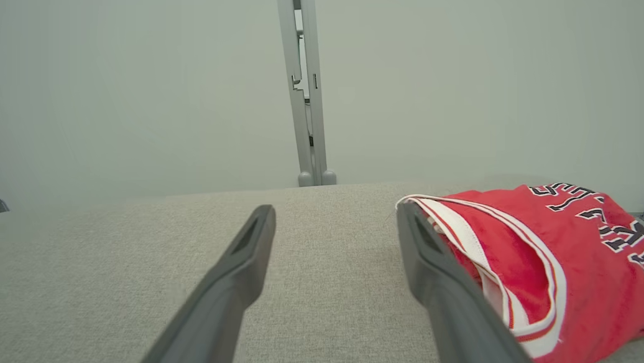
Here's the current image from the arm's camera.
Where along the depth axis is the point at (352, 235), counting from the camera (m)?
0.361 metres.

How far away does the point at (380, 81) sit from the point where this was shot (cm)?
77.1 centimetres.

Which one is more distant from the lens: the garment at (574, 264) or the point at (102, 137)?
The point at (102, 137).

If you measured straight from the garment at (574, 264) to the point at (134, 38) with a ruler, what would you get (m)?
0.921 metres.

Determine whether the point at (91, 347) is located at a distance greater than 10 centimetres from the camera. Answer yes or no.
Yes.

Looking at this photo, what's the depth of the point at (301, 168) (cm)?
88.5 centimetres.

